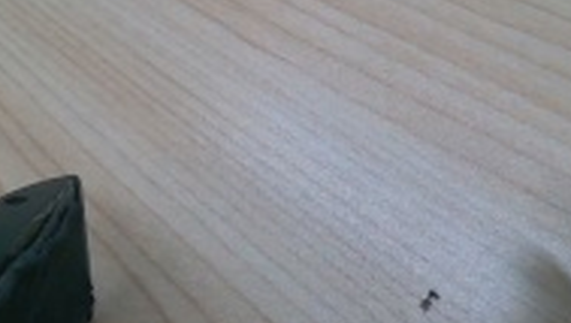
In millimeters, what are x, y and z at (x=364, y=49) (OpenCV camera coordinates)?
(15, -21, 126)

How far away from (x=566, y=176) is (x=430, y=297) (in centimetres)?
3.3

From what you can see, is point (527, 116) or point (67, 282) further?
point (527, 116)

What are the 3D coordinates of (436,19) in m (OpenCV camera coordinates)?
(0.030, -0.028, 0.130)

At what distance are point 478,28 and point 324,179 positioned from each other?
46 mm

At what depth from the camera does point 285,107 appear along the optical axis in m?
0.12

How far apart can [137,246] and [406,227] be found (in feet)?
0.14

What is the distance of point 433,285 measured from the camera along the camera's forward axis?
0.338ft

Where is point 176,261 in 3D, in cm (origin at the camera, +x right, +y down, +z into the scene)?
(-1.7, 1.6, 10.5)

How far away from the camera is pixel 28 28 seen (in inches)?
5.08

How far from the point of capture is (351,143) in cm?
11.6

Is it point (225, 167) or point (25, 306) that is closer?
point (25, 306)

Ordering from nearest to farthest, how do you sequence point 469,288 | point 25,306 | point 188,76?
point 25,306 < point 469,288 < point 188,76

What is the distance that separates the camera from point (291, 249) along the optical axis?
0.348 feet

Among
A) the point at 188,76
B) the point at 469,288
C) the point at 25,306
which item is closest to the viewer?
the point at 25,306

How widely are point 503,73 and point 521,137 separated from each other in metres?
0.01

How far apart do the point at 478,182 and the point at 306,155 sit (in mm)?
30

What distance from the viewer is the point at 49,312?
0.07m

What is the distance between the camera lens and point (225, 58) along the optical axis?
12.5cm

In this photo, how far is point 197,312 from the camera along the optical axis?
0.10 meters

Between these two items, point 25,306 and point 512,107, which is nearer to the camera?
point 25,306

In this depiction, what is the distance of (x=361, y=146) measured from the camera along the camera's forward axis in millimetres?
116
